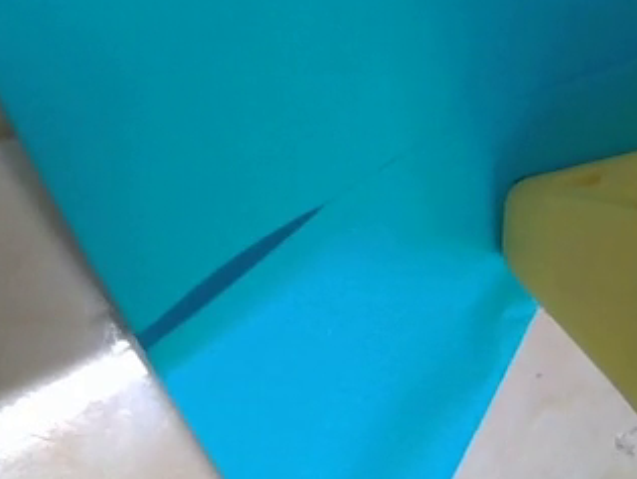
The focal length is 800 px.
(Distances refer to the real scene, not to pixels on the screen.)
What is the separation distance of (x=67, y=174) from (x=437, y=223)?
0.205ft

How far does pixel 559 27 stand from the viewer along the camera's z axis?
0.460 feet

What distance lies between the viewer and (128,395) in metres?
0.118

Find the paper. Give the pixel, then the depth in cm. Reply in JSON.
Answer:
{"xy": [318, 49], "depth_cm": 11.7}

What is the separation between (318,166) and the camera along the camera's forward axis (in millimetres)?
123

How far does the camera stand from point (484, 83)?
0.441ft

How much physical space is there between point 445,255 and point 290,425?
3.9cm

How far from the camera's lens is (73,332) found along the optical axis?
111 mm

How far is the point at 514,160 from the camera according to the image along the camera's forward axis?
0.140 m

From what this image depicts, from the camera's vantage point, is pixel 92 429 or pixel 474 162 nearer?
pixel 92 429

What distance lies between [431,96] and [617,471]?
0.115 m

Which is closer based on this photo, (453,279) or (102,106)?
(102,106)

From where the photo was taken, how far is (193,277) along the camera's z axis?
11.7cm

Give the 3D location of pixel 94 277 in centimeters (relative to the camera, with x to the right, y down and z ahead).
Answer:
(-3.2, 0.5, 11.0)

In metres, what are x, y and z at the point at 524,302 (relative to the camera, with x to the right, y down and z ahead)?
(0.039, 0.012, 0.151)

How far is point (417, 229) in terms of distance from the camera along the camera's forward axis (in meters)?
0.134

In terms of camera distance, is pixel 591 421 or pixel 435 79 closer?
pixel 435 79
